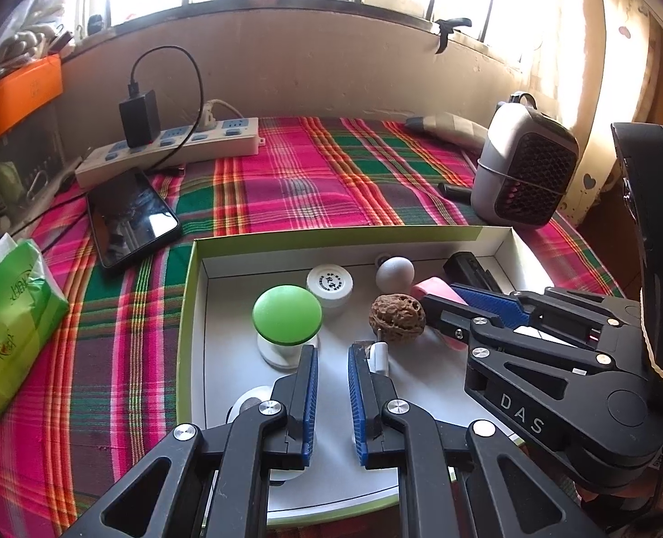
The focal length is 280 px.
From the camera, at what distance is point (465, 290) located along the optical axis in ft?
0.514

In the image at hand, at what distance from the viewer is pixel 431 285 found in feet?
0.537

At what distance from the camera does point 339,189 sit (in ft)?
0.855

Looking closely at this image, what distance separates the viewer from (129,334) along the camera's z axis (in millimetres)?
138

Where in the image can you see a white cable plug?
(379, 357)

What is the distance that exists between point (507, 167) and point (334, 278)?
0.194 meters

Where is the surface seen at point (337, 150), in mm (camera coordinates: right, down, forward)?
(7, -148, 328)

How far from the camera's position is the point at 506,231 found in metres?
0.200

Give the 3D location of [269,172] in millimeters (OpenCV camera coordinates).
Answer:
(-65, -101, 273)

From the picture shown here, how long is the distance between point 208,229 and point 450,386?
0.205 meters

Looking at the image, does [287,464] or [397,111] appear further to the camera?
[397,111]

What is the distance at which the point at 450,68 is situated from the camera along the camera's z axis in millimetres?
408

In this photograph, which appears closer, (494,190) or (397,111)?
(494,190)

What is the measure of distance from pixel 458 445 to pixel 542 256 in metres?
0.275

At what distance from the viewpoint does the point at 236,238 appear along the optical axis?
0.505ft

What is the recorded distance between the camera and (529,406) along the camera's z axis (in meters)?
0.062

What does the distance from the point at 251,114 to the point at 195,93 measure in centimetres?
10.7

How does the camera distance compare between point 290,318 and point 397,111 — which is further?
point 397,111

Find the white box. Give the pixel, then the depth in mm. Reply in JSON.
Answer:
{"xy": [332, 239], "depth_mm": 171}
